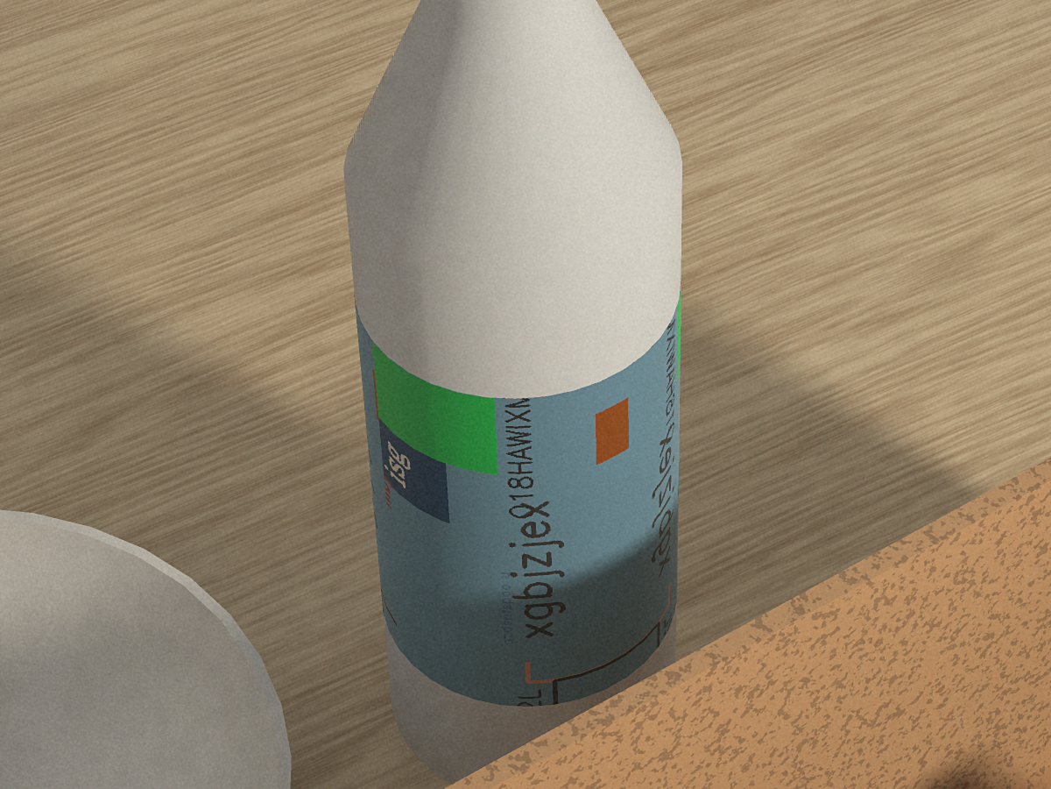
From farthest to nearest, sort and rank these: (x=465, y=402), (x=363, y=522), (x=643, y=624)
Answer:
(x=363, y=522) > (x=643, y=624) > (x=465, y=402)

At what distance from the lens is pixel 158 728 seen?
0.81m

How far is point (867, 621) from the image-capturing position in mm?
709

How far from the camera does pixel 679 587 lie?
0.85 metres

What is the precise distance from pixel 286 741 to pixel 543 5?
213 mm

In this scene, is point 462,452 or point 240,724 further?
point 240,724

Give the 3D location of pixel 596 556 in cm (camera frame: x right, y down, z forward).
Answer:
(1.7, 3.8, 74.3)

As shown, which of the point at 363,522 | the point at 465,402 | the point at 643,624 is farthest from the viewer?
the point at 363,522

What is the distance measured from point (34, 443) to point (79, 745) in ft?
0.39

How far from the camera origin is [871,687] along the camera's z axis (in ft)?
2.39

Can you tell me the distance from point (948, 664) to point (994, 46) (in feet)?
1.07

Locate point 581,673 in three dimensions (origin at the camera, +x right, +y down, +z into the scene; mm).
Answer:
(14, 69, 771)

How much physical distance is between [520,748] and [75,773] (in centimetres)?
18.6

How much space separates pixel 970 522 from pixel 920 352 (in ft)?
0.69

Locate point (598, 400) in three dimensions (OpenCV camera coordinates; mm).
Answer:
(17, 1, 705)

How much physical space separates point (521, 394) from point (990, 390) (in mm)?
248

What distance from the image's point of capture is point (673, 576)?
2.577 ft

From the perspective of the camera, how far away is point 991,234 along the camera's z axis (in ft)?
3.12

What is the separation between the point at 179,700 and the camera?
805mm

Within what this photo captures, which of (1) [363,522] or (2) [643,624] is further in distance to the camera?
(1) [363,522]

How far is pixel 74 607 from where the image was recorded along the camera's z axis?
82.3cm

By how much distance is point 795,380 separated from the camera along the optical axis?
910 mm

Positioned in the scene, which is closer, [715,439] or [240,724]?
[240,724]
